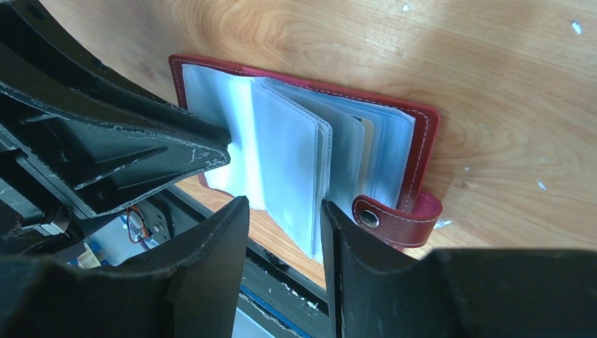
Which would the camera see as farther away: the point at <45, 232> or the point at <537, 81>? Tell me briefly. The point at <45, 232> is further.
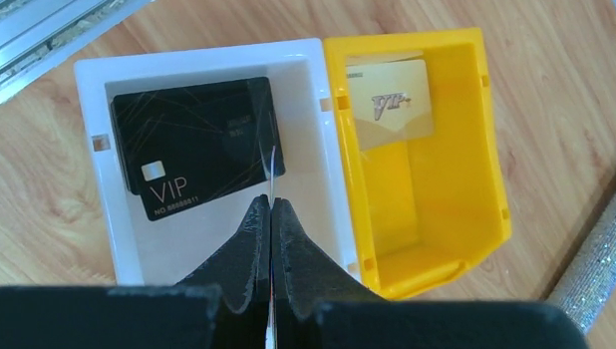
Which would the camera see as farther away: the point at <299, 165> or the point at <265, 18>? Tell me briefly. The point at <265, 18> is further.
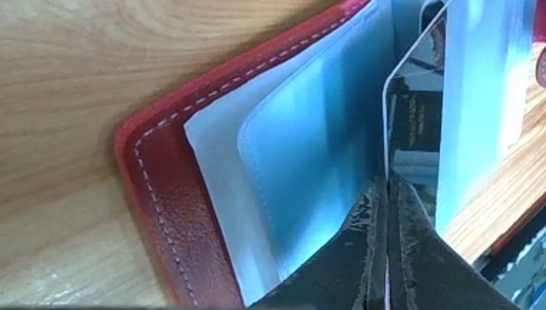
Which would the camera see as farther away: the point at <118, 81> or the point at <449, 296>? Tell me briefly. The point at <118, 81> is further.
